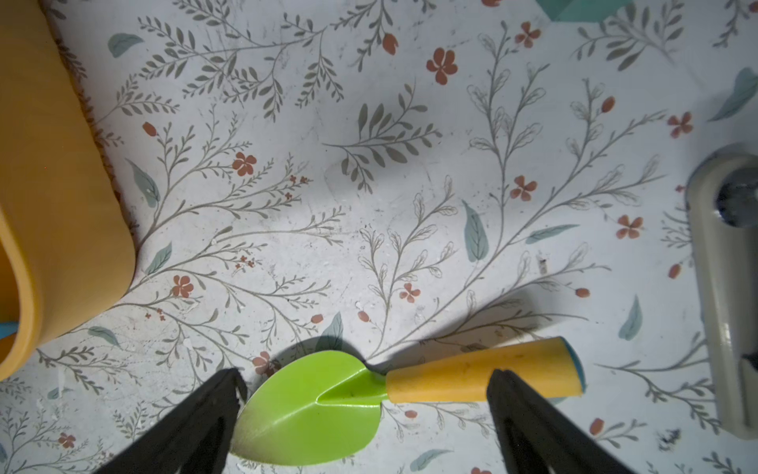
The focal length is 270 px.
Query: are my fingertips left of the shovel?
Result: No.
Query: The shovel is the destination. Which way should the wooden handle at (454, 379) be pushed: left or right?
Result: Left.
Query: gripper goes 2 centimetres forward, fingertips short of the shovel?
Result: Yes.
